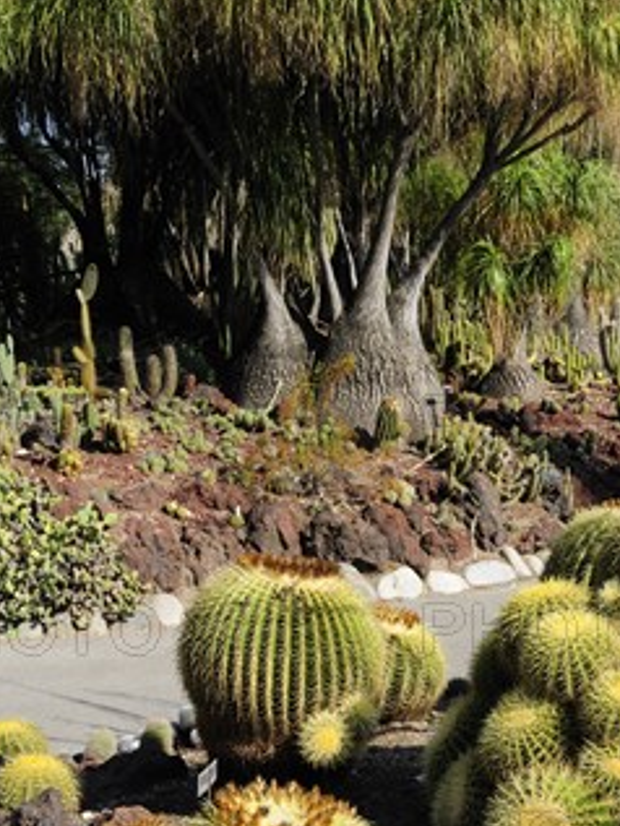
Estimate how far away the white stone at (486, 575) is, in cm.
940.6
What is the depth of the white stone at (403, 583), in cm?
896.1
